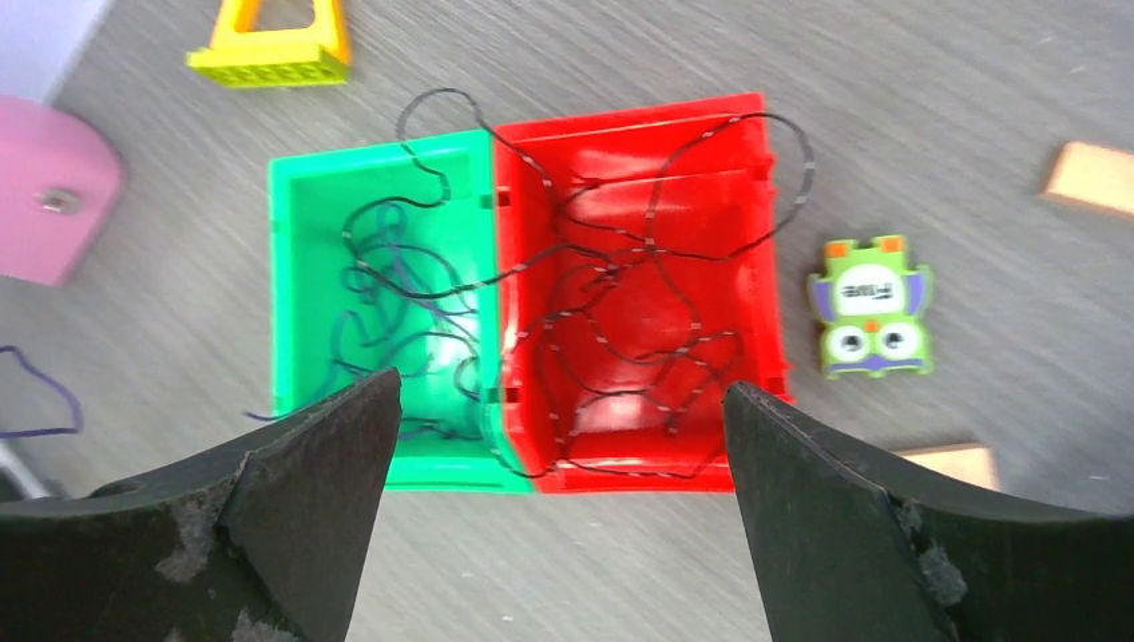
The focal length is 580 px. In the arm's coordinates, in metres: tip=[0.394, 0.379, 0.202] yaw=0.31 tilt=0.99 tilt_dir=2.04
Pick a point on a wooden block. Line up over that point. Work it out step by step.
Wooden block: at (1093, 174)
Going straight down, the gripper lands at: (641, 381)
Error right in the picture ~ 0.214 m
Error up in the picture ~ 0.098 m
Picture right, in the arm's axes = (cos(yaw), sin(yaw)) = (cos(0.31), sin(0.31)) = (0.952, 0.305)
Picture up, in the arm's axes = (-sin(yaw), cos(yaw)) = (-0.305, 0.952)
Move = error right * picture right + error up * picture up = 0.214 * (0.952, 0.305) + 0.098 * (-0.305, 0.952) = (0.174, 0.159) m
New position = tip + move = (0.394, 0.379) + (0.174, 0.159) = (0.568, 0.538) m
Distance to move = sqrt(0.174**2 + 0.159**2) = 0.236 m
Lined up already (within 0.02 m)? 0.236 >= 0.02, so no
